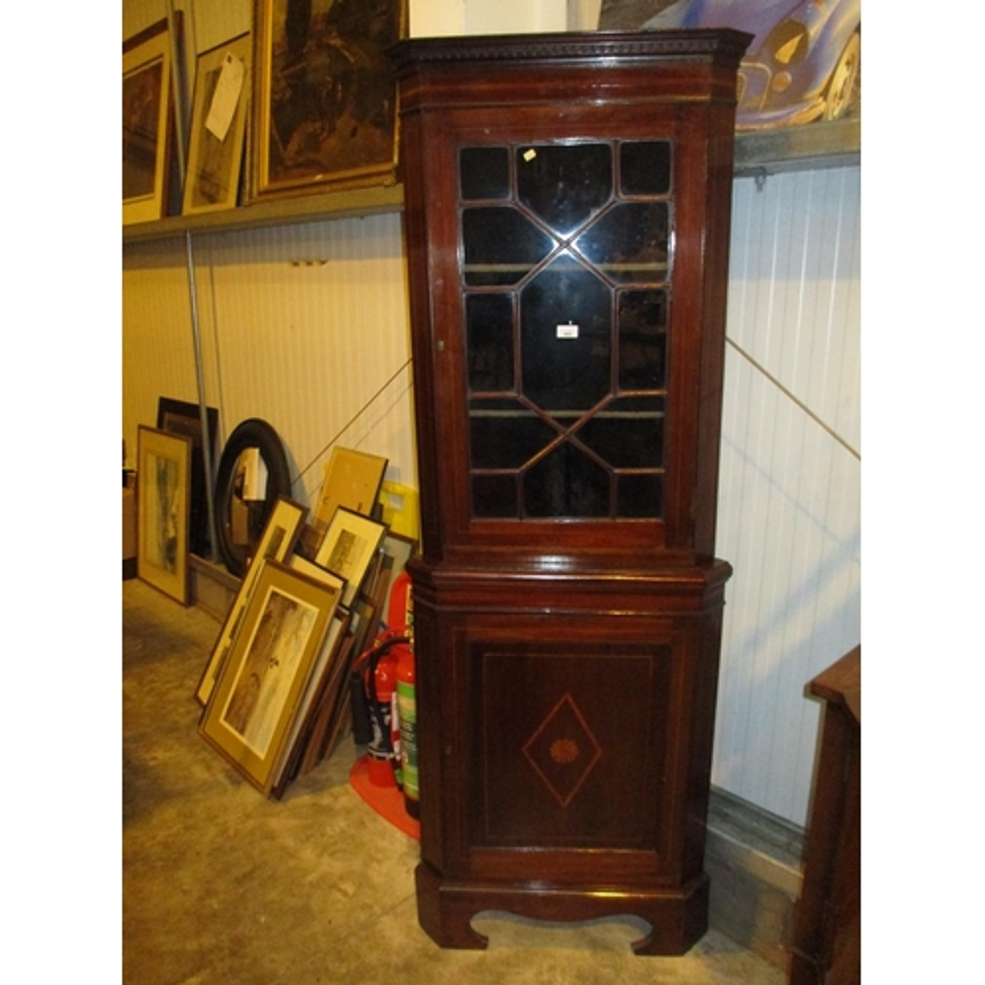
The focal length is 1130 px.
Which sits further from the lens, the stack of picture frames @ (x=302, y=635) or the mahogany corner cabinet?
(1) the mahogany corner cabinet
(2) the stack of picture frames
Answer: 2
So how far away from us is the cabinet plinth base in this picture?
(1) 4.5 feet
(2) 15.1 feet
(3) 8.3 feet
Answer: 3
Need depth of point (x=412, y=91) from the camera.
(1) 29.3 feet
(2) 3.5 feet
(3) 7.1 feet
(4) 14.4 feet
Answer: 3
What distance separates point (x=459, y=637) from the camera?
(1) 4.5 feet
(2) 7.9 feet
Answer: 2
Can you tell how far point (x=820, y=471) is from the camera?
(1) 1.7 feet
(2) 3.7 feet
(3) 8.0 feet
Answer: 3
